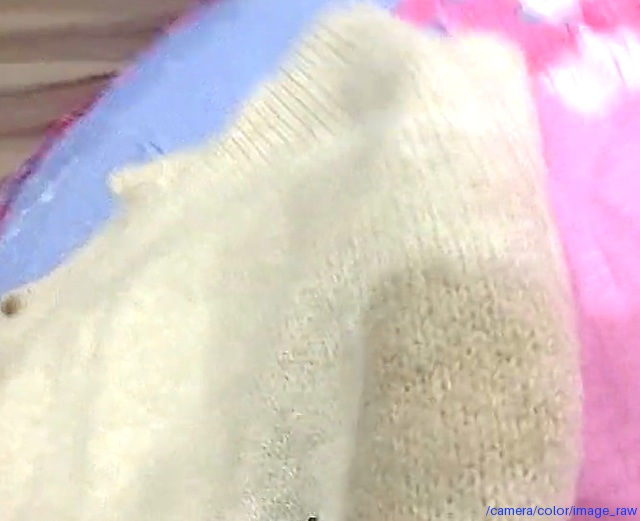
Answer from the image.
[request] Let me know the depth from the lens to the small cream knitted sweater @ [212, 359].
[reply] 19.9 cm
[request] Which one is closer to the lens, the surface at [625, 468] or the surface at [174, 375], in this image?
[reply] the surface at [625, 468]
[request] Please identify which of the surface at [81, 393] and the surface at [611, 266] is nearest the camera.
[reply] the surface at [611, 266]
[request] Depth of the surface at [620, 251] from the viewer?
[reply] 13.3 cm
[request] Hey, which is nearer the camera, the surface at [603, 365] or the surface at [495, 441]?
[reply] the surface at [495, 441]
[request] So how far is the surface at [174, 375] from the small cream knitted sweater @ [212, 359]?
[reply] 2.2 cm
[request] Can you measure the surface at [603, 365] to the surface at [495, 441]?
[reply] 5.2 cm
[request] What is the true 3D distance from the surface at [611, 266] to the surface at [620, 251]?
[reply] 0.5 cm
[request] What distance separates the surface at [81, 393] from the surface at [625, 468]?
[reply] 22.8 cm
